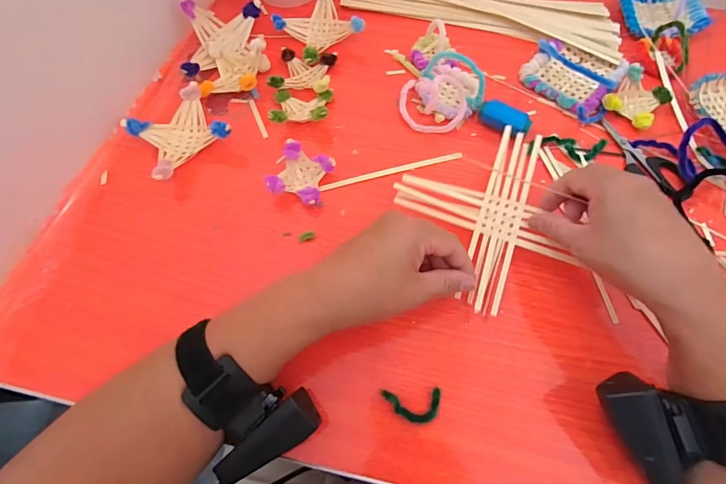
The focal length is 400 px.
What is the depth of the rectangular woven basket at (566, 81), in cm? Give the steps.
Edge pixels: (520, 68), (605, 111)
Physical span: about 10.5 cm
Span in the image = sqrt((605 - 520)^2 + (111 - 68)^2) = 95 px
Distance from the camera = focal length * physical span / span in the image = 400 * 10.5 / 95 = 44.2 cm
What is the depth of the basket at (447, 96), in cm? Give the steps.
Edge pixels: (474, 62), (410, 128)
Physical span: about 9.8 cm
Span in the image = sqrt((474 - 410)^2 + (128 - 62)^2) = 92 px
Distance from the camera = focal length * physical span / span in the image = 400 * 9.8 / 92 = 42.6 cm
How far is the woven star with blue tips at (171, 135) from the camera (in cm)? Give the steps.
Edge pixels: (151, 175), (230, 127)
Physical span: about 9.6 cm
Span in the image = sqrt((230 - 151)^2 + (175 - 127)^2) = 92 px
Distance from the camera = focal length * physical span / span in the image = 400 * 9.6 / 92 = 41.7 cm
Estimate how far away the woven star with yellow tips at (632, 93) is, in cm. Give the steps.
Edge pixels: (640, 65), (605, 110)
Physical span: about 6.1 cm
Span in the image = sqrt((640 - 605)^2 + (110 - 65)^2) = 57 px
Distance from the camera = focal length * physical span / span in the image = 400 * 6.1 / 57 = 42.8 cm
